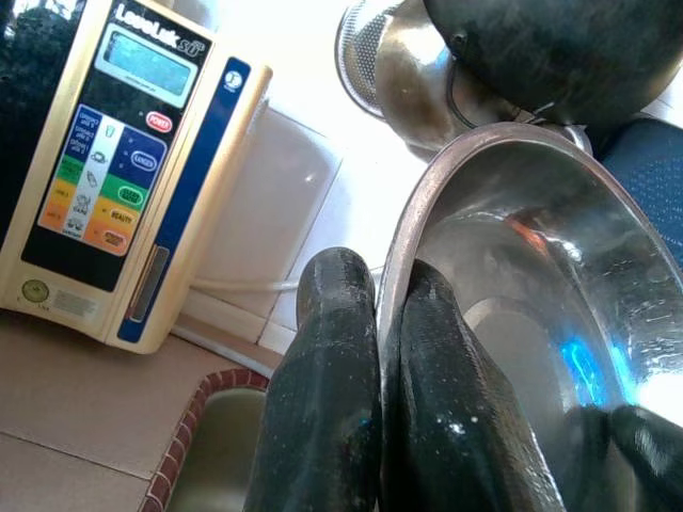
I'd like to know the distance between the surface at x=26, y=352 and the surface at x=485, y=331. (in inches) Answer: 13.9 in
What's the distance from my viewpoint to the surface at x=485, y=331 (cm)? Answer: 15.9 cm
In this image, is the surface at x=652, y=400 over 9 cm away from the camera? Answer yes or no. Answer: yes
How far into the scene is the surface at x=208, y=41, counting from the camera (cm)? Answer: 32.4 cm
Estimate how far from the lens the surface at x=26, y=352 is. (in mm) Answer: 338 mm
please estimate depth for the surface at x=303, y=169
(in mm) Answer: 518 mm
